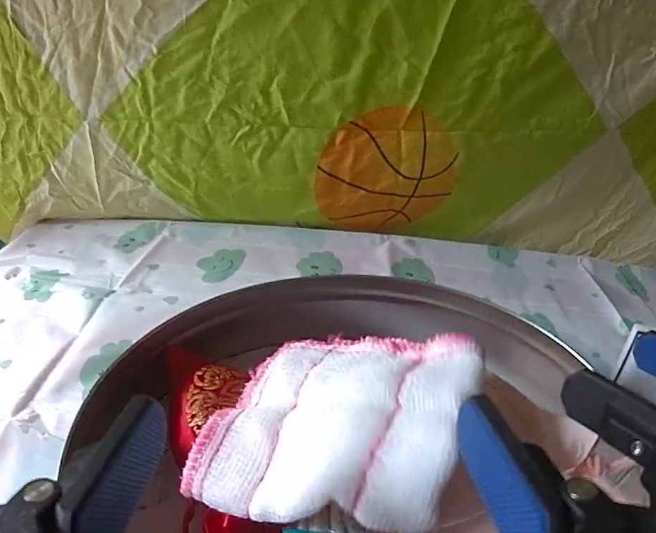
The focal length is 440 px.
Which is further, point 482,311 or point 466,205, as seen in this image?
point 466,205

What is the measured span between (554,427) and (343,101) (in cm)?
32.3

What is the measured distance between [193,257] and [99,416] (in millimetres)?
264

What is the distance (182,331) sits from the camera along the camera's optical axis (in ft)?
0.760

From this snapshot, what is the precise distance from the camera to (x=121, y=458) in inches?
3.22

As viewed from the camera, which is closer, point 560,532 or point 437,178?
point 560,532

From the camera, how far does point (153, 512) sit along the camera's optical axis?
0.176 meters

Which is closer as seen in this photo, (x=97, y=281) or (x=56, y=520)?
(x=56, y=520)

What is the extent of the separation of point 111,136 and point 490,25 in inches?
15.45

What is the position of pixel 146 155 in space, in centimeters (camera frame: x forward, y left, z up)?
(41.8, 18.9, 11.8)

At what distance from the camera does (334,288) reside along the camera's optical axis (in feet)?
0.899

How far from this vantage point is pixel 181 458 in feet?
0.584

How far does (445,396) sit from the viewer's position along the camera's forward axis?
153 mm

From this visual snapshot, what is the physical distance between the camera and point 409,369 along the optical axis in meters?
0.168

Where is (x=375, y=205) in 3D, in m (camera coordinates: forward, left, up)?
(0.450, -0.050, 0.064)

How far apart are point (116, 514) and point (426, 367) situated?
0.410 feet

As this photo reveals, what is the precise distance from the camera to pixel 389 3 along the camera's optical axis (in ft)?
1.096

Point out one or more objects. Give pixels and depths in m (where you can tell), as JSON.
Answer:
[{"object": "round metal tray", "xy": [322, 291], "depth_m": 0.273}, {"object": "red pouch", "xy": [208, 404]}, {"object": "basketball-print sheet", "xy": [357, 49], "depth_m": 0.358}]
